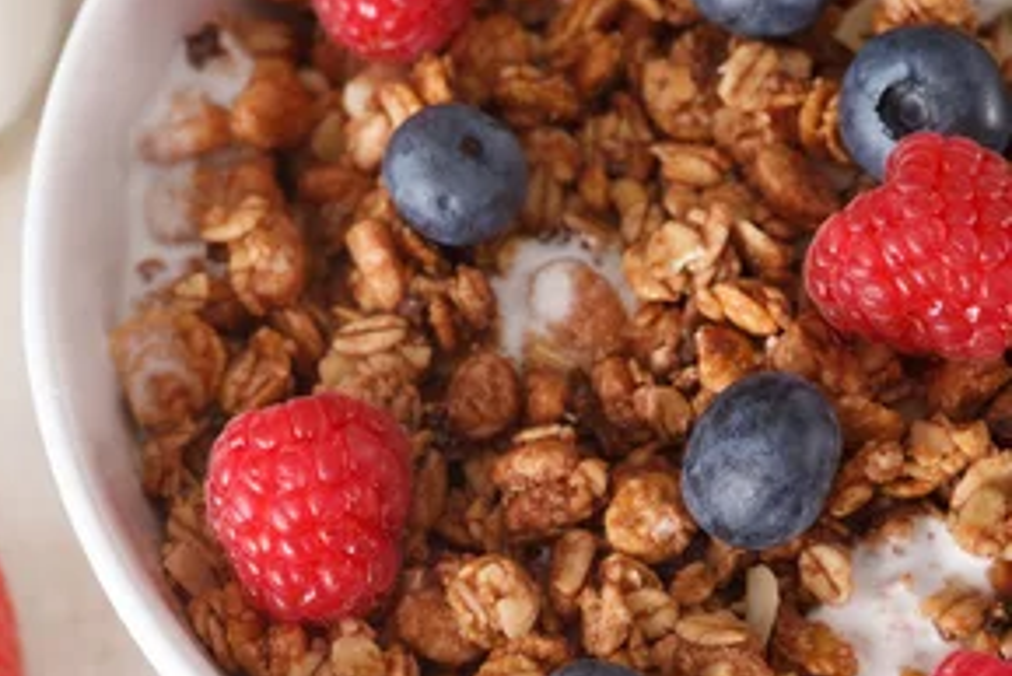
Input: how far away is the raspberry at pixel x=313, y=506 from the camera in this shot
In mm, please.
Output: 384
Input: How far is pixel x=99, y=292 from where the picture was taken (mm)?
Output: 416
Input: Measure how far the raspberry at pixel x=313, y=506 and the blueberry at pixel x=761, y=460 are from each other. In mm, please.
Output: 41
